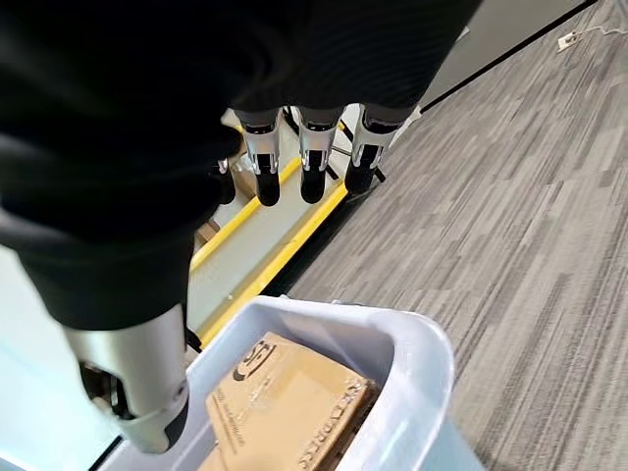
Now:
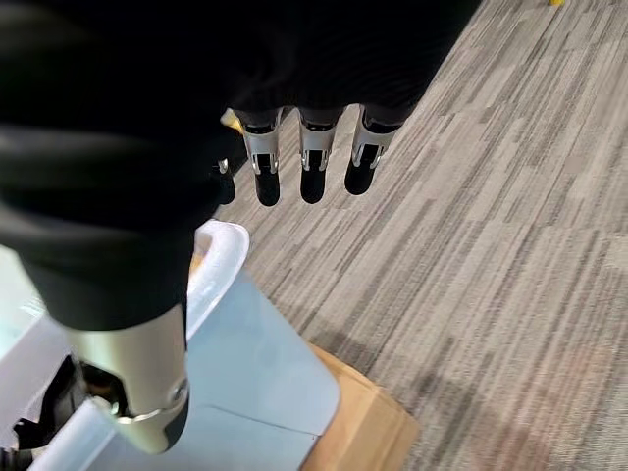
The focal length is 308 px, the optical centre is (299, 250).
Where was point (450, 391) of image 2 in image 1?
out of view
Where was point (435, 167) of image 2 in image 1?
[557, 237]
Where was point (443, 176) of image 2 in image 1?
[572, 246]
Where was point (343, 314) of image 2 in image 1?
[477, 425]
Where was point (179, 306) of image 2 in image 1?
on the gripper
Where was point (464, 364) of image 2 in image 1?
out of view
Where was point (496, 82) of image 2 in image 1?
[605, 145]
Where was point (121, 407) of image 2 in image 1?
on the gripper
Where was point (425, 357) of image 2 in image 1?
out of view
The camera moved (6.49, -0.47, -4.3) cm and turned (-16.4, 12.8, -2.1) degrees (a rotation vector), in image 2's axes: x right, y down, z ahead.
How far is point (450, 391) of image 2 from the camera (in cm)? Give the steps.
In image 1: out of view, so can't triangulate
Depth ≈ 49.1 cm
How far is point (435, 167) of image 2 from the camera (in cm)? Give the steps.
In image 1: (557, 237)
Lens distortion: small
With the camera's turn undone = (557, 237) rotated by (16.4, -12.8, 2.1) degrees = (467, 161)
Disparity in x = 467 - 435 = 32 px
Pixels from centre = 467 - 299 = 168 px
Depth = (focal length · move right - pixels from centre · move ahead) / disparity = (308 · 6.49 - 168 · (-4.3)) / 32 = (1998.92 - (-722.4)) / 32 = 2721.32 / 32 = 85.0 cm
